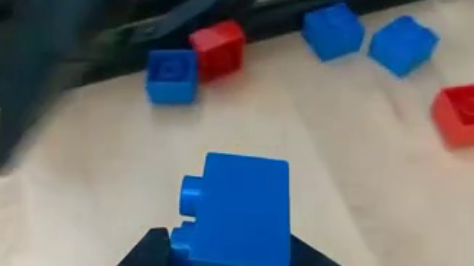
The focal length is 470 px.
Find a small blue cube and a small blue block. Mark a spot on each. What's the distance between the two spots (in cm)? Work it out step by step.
Small blue cube: at (172, 64), depth: about 31.1 cm
Small blue block: at (403, 42), depth: about 31.1 cm
Offset in the image plane: about 15.5 cm
Depth offset = 31.1 - 31.1 = 0.0 cm
Straight-line distance = sqrt(offset in the image plane^2 + depth offset^2) = sqrt(15.5^2 + 0.0^2) = 15.5 cm
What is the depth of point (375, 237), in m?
0.26
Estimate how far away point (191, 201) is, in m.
0.10
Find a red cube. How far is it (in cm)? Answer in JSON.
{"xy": [471, 116], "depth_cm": 27.6}
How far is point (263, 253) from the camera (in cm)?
8.7
